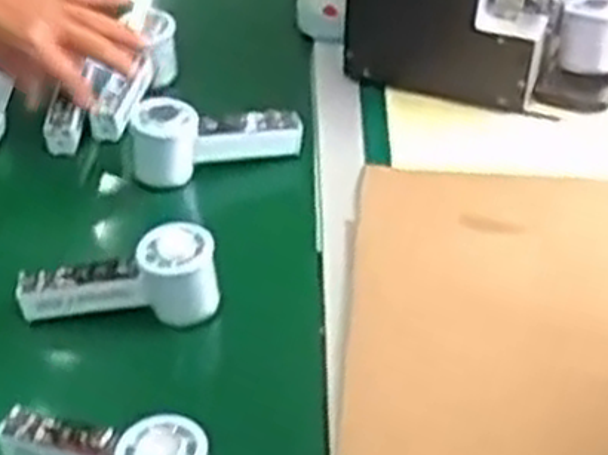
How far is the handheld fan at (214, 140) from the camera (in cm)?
95.1
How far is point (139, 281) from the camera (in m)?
0.804
